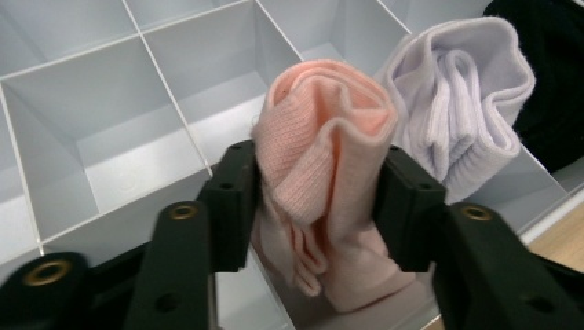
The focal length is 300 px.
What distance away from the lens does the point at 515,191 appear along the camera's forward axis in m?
0.141

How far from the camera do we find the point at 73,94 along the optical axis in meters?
0.149

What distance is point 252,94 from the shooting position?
0.198 meters

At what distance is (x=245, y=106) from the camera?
0.194 m

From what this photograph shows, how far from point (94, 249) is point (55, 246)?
16 mm

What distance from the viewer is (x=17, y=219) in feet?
0.511

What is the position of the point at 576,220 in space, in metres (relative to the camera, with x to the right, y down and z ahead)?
(0.170, 0.033, 0.178)

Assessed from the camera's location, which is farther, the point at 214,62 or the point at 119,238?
the point at 214,62

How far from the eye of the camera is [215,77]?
19.1 cm

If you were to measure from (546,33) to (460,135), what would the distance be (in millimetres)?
65

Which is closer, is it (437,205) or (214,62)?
(437,205)

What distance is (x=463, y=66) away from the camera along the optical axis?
119mm

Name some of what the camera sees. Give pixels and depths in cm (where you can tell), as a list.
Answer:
- rolled pink sock [322, 138]
- white sock [462, 88]: 11.3 cm
- black sock [544, 81]: 12.1 cm
- grey divided tray [83, 103]: 15.7 cm

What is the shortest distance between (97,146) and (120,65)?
55 millimetres

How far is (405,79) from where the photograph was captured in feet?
0.385

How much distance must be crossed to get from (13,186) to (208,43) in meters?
0.132

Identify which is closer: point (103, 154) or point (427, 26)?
point (103, 154)

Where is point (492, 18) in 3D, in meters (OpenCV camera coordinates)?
(0.073, -0.054, 0.108)
